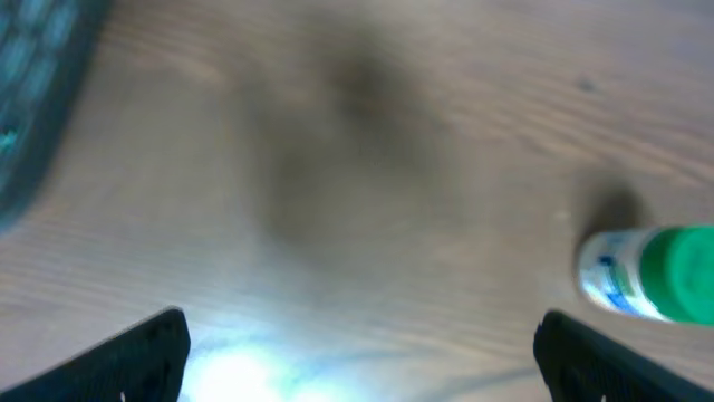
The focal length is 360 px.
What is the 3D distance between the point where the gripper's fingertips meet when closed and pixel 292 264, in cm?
18.4

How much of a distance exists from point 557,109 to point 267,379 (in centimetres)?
33.3

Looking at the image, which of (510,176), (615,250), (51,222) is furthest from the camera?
(510,176)

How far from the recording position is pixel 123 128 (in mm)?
266

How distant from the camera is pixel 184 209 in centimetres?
26.5

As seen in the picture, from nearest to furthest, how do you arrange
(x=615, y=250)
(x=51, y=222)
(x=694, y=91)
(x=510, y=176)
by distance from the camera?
(x=51, y=222)
(x=615, y=250)
(x=510, y=176)
(x=694, y=91)

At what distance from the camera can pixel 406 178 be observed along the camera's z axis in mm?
296

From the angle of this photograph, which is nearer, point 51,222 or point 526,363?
point 51,222

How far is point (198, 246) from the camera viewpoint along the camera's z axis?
0.863 ft

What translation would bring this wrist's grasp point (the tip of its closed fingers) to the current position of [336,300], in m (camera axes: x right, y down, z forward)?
(-0.017, 0.041, 0.178)

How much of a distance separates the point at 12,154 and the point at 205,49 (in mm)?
144

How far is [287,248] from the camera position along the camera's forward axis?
273mm

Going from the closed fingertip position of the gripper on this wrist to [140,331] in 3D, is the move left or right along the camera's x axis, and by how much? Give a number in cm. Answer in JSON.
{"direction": "left", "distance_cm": 4.6}

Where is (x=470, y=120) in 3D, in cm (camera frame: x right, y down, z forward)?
(9.6, -7.1, 31.4)

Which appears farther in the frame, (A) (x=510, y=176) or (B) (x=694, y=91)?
(B) (x=694, y=91)

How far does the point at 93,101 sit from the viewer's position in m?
0.27

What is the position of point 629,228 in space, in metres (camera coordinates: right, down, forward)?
(0.244, 0.024, 0.324)

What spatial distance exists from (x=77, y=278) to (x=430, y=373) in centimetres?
26.3

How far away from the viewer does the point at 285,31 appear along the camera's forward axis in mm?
298

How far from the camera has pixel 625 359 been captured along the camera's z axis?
67mm

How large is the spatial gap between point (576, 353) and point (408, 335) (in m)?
0.21

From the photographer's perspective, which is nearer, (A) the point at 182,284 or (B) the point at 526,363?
(A) the point at 182,284

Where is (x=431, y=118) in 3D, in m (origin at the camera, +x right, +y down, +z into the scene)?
(0.060, -0.070, 0.308)

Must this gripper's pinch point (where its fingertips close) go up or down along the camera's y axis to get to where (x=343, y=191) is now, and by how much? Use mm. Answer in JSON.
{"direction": "up", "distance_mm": 42}

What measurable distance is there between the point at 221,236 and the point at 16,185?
127mm

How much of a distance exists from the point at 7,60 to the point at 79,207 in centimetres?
10.2

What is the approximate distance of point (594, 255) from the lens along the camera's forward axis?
29.4 cm
